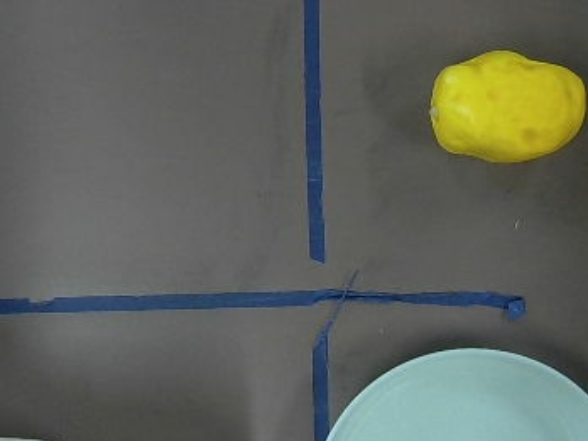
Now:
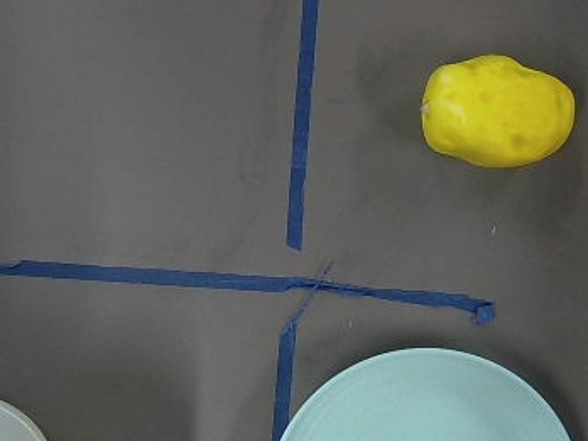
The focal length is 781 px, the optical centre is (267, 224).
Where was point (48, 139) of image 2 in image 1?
[69, 178]
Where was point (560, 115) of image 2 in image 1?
[570, 105]
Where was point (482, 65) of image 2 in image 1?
[486, 62]
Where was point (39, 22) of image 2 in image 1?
[50, 66]
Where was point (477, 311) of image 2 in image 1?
[507, 307]
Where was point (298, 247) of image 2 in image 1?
[321, 259]
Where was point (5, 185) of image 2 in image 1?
[33, 226]
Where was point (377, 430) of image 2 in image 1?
[418, 434]
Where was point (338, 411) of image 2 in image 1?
[377, 419]
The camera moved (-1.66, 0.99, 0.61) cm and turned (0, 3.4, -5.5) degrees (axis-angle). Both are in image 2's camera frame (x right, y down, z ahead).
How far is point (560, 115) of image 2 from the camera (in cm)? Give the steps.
In image 1: (570, 105)
Lens distortion: small
Without the rotation = (570, 105) rotated by (0, -3.4, 5.5) degrees = (528, 134)
Shift in x = 528 - 560 = -32 px
Pixels from centre = 528 - 267 = 261 px
Depth = (focal length * move right - pixels from centre * move ahead) / shift = (781 * (-1.66) - 261 * 0.61) / (-32) = (-1296.46 - 159.21) / (-32) = -1455.67 / (-32) = 45.5 cm
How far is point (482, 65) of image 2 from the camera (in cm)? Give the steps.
In image 1: (486, 62)
Lens distortion: small
Without the rotation = (486, 62) rotated by (0, -3.4, 5.5) degrees = (451, 84)
Shift in x = 451 - 482 = -31 px
Pixels from centre = 451 - 267 = 184 px
Depth = (focal length * move right - pixels from centre * move ahead) / shift = (781 * (-1.66) - 184 * 0.61) / (-31) = (-1296.46 - 112.24) / (-31) = -1408.7 / (-31) = 45.4 cm
